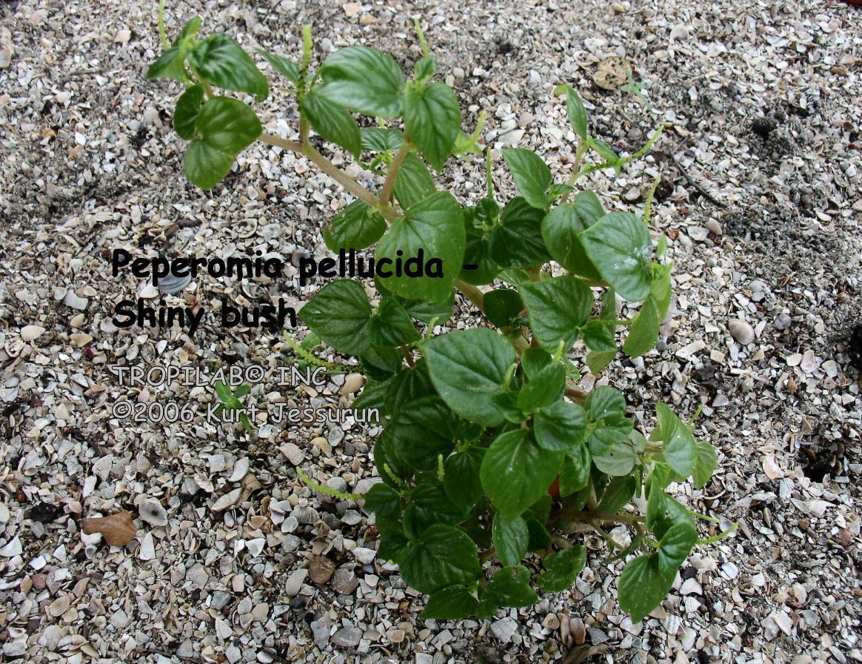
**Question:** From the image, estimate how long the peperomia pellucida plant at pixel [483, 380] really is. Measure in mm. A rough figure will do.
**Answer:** 230 mm

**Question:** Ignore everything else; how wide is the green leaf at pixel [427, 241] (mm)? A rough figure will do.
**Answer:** 23 mm

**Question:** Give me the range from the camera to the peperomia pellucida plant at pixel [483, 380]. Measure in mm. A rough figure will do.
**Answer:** 332 mm

